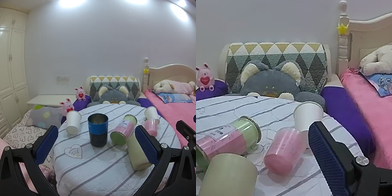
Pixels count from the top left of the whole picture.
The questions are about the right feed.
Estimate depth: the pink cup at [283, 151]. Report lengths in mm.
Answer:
Approximately 307 mm
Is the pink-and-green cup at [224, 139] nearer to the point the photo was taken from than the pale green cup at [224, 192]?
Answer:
No
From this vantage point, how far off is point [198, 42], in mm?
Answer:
Approximately 1320 mm
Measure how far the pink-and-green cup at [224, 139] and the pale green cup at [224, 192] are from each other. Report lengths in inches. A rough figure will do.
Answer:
Approximately 5 in
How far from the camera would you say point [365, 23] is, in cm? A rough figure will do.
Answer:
Approximately 120 cm
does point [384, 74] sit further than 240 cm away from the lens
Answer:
No
